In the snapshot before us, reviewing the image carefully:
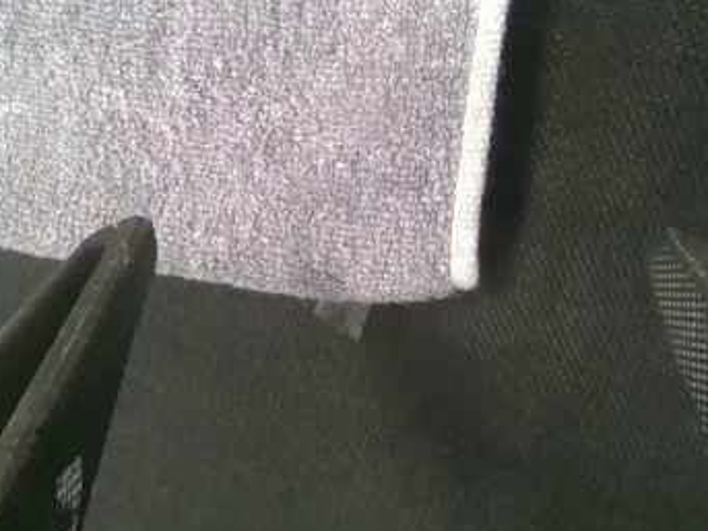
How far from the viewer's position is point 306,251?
0.167m

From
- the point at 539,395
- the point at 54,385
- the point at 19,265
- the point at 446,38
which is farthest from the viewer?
the point at 19,265

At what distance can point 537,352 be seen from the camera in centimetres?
16.5

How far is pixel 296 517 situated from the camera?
0.638 ft

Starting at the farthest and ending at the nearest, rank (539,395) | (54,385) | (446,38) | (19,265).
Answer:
(19,265) → (539,395) → (446,38) → (54,385)

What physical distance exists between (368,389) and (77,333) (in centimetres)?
9.9

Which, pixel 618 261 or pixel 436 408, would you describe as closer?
pixel 618 261

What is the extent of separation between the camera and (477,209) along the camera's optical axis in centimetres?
15.4

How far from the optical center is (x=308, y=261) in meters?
0.168

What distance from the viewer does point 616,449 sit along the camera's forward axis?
0.166 metres

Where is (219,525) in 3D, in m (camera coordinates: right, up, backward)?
(-0.041, -0.079, -0.202)

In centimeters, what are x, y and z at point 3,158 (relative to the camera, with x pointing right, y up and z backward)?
(-9.8, 3.0, -18.4)

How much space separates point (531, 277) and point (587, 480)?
55 mm

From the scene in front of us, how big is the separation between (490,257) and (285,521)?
99 millimetres

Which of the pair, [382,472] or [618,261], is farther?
[382,472]

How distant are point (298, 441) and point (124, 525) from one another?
7.1 centimetres

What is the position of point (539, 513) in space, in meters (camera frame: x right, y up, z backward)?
(0.049, -0.065, -0.175)

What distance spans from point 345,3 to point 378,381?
0.307 feet

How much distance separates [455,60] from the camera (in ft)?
0.480

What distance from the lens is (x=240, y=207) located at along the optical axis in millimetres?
169

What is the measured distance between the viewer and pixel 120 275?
4.19 inches

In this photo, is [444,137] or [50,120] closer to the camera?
[444,137]
